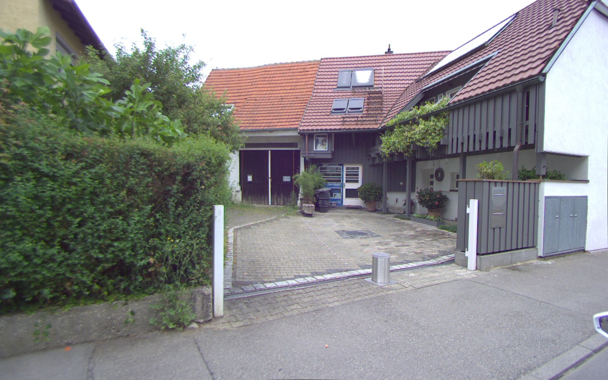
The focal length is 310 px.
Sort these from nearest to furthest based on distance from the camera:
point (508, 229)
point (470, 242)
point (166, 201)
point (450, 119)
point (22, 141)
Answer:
1. point (22, 141)
2. point (166, 201)
3. point (470, 242)
4. point (508, 229)
5. point (450, 119)

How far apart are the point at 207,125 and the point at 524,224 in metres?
8.72

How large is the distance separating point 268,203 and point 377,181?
558 centimetres

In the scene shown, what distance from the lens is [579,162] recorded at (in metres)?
7.69

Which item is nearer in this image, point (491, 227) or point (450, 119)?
point (491, 227)

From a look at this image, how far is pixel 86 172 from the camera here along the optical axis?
8.46ft

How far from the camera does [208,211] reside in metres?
3.32

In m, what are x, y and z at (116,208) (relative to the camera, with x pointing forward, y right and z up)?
(2.75, -1.67, -0.14)

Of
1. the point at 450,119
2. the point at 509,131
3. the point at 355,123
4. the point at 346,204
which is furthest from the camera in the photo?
the point at 346,204

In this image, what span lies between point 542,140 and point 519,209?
1.53m

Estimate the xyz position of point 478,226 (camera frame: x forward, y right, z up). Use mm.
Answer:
(5749, 3171, -607)

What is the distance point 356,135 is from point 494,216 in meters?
9.98

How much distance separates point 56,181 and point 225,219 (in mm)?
1886

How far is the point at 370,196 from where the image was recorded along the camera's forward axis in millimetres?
14400

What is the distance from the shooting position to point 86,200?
2.61 meters

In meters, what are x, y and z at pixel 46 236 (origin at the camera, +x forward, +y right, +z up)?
(2.50, -2.08, -0.34)

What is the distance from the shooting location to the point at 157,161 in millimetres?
2990

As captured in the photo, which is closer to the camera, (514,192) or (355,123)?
(514,192)

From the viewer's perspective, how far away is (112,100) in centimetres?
350

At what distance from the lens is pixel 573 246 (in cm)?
750

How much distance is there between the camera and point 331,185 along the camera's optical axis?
1590 cm

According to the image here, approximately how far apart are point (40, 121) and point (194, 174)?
1.50 meters

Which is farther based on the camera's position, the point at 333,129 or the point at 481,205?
the point at 333,129
